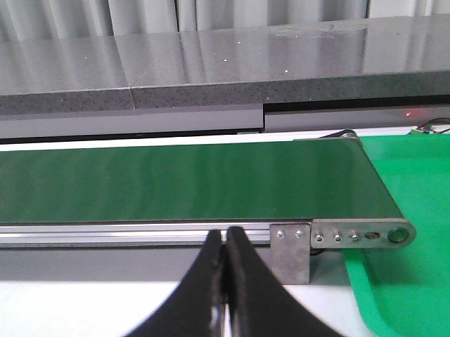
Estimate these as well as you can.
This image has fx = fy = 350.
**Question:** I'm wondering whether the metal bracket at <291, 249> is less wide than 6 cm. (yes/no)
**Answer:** yes

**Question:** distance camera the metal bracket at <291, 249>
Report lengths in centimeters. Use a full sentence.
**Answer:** The metal bracket at <291, 249> appears at a camera distance of 29.8 cm.

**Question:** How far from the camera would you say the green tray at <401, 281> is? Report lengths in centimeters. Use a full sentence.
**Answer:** The green tray at <401, 281> appears at a camera distance of 30.7 cm.

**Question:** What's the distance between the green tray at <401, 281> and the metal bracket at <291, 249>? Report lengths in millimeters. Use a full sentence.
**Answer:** The direct distance between the green tray at <401, 281> and the metal bracket at <291, 249> works out to 103 mm.

